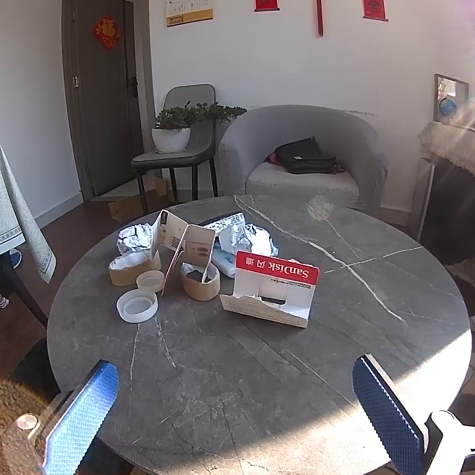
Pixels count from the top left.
Which way across the photo must the white round plastic lid seen at (137, 306) be dragged so that it reaches the red-and-white torn SanDisk card package? Answer right or left.
right
In this wrist photo, which way must the smaller white lid seen at (150, 282) be shifted sideways to sit at the horizontal centre?
right
Is the red-and-white torn SanDisk card package over 0.1 meters wide?
no
